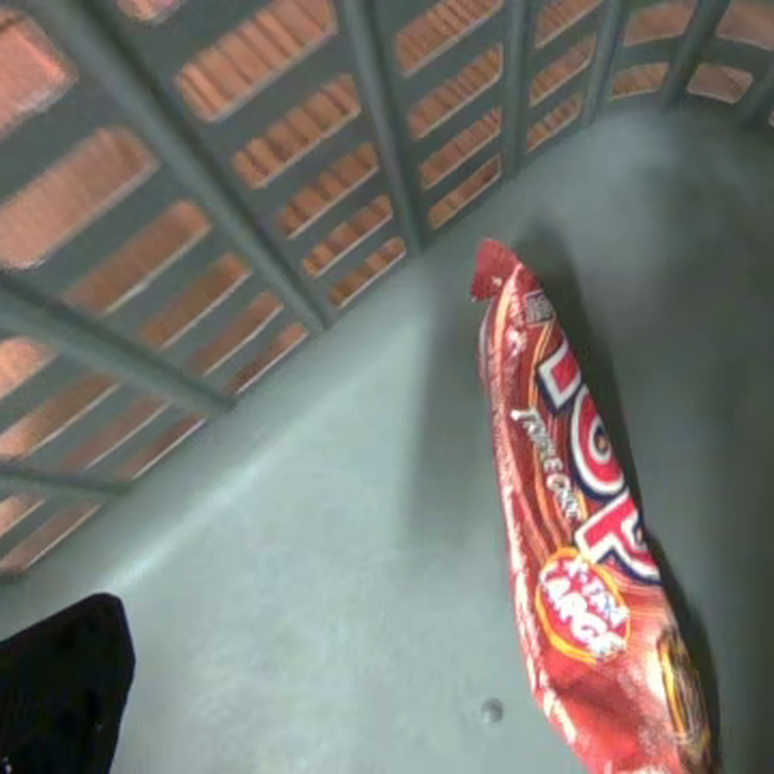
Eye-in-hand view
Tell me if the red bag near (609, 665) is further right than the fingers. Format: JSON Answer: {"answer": true}
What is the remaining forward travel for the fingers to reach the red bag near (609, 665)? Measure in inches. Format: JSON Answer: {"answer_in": 2.4}
